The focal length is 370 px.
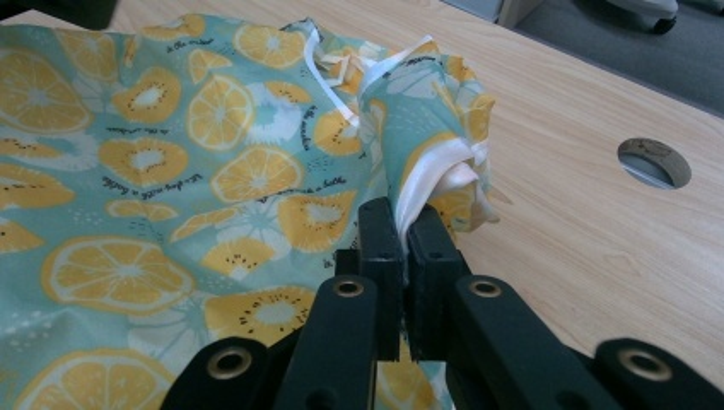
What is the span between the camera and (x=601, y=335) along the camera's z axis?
0.20m

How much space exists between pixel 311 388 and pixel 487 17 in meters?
1.45

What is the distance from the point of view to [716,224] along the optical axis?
0.24 m

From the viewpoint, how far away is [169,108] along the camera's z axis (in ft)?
0.75

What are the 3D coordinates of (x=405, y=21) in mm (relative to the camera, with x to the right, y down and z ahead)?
(44, -182, 363)

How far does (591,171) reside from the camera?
0.865 feet

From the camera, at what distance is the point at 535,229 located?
0.774 ft

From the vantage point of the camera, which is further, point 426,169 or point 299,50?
point 299,50

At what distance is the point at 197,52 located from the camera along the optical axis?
0.748ft

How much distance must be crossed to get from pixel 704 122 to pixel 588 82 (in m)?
0.09

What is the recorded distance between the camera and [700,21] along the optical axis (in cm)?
136.3

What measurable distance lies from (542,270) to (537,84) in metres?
0.18

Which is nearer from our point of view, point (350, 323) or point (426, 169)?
point (350, 323)

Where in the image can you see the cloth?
[427,181]

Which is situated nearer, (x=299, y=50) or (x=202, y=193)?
(x=202, y=193)

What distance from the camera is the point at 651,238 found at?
0.769ft

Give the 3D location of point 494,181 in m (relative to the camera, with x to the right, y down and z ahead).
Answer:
(0.093, -0.017, 0.257)

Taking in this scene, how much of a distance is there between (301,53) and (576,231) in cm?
21.4
